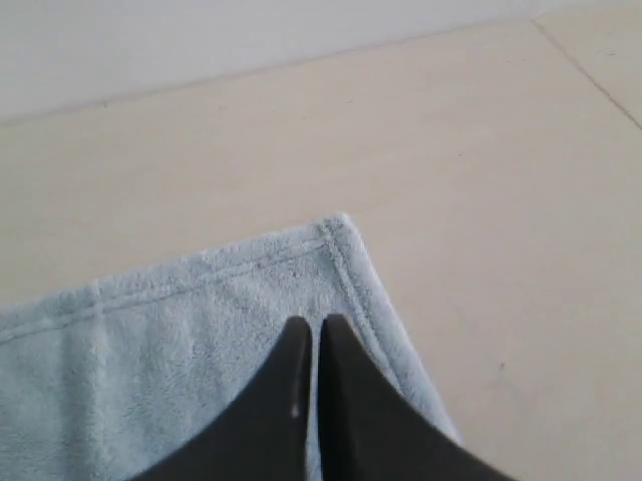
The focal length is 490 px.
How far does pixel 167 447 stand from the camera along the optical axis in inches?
8.97

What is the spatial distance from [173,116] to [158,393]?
20.5 cm

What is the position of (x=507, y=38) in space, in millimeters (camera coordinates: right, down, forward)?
(158, -153, 419)

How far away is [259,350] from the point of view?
0.254m

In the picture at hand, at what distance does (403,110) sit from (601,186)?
14.0 cm

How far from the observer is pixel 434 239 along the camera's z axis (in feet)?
0.970

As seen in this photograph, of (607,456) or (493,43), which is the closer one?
(607,456)

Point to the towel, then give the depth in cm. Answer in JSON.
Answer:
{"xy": [182, 342], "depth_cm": 25.8}

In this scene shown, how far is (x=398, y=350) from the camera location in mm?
254

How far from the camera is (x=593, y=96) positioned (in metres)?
0.372

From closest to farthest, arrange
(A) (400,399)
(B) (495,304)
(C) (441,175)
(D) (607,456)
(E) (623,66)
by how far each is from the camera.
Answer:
(A) (400,399)
(D) (607,456)
(B) (495,304)
(C) (441,175)
(E) (623,66)

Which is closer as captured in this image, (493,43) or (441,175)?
(441,175)

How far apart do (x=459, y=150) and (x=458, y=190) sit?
0.037m

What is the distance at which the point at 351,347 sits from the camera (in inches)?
3.89

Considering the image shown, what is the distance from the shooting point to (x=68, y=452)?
0.749 ft

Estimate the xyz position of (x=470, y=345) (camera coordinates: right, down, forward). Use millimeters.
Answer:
(78, 64, 255)

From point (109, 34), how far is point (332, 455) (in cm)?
34.4

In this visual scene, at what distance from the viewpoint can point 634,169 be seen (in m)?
0.326
